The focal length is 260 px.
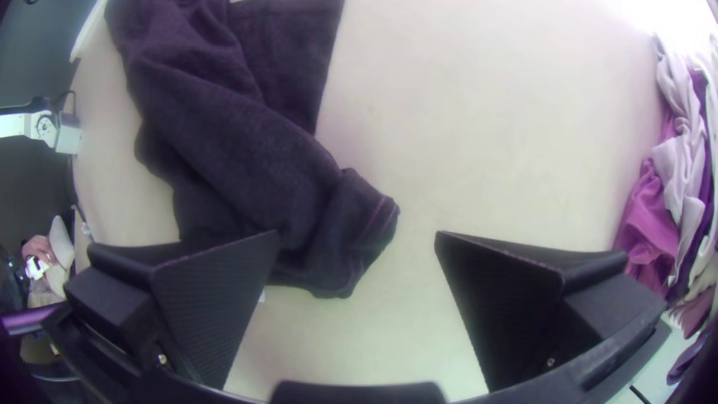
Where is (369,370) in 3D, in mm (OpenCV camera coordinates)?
(8, 162, 163)

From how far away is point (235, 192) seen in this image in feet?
0.453

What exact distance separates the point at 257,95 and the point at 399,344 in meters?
0.213

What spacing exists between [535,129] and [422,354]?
0.189 metres

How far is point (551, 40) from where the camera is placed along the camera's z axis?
0.151 metres

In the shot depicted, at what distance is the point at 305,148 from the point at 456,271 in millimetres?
99

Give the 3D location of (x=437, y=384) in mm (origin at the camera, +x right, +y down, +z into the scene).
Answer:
(65, 179, 153)

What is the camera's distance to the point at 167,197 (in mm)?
200

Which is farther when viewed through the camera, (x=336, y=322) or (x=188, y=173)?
(x=336, y=322)

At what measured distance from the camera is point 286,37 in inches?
7.11

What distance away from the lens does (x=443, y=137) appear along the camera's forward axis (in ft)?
0.537

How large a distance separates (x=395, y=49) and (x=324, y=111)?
6.9cm

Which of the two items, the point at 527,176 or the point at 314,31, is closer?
the point at 527,176

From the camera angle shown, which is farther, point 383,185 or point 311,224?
point 383,185

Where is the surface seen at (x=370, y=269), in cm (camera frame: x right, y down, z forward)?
(0.7, 6.7, 16.7)

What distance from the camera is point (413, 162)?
0.545 feet

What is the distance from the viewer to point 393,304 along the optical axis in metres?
0.163

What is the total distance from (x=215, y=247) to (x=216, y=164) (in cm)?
9.2

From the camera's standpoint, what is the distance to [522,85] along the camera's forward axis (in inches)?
6.12

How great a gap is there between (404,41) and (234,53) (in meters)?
0.127

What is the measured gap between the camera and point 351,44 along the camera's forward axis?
17.7 cm
